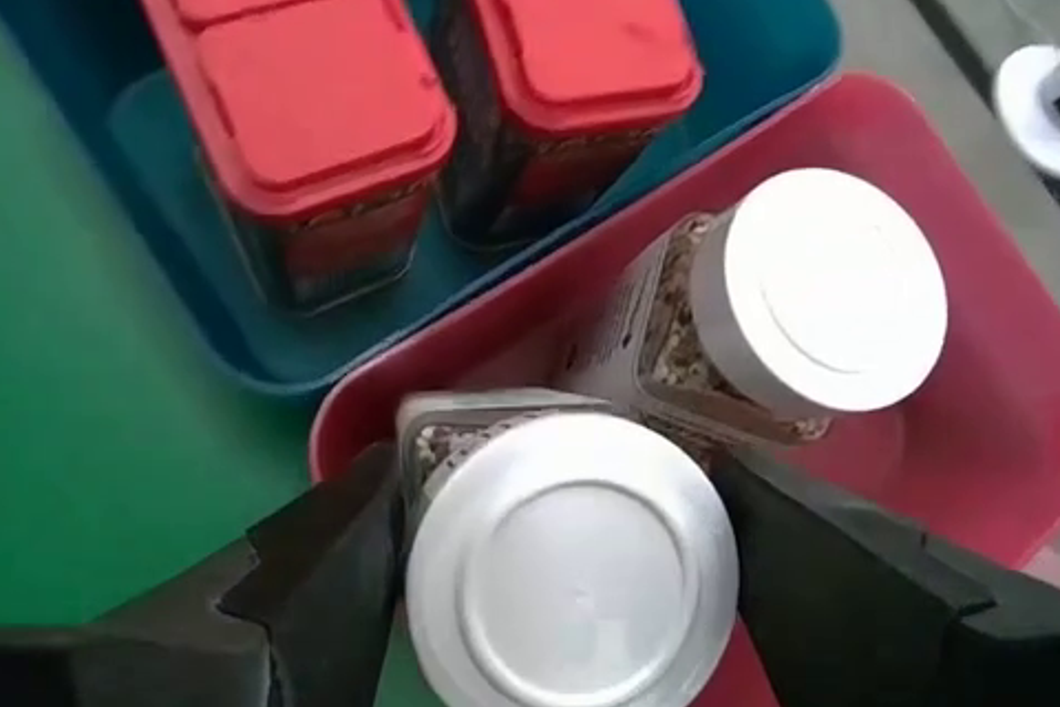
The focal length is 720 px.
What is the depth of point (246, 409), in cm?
20.5
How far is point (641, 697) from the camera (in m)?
0.086
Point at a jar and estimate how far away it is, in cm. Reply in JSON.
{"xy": [765, 330], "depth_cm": 11.9}
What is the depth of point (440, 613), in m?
0.085
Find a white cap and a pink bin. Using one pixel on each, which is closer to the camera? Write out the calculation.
White cap: at (573, 555), depth ≈ 8.7 cm
Pink bin: at (986, 458), depth ≈ 20.7 cm
Depths: 8.7 < 20.7
Closer: white cap
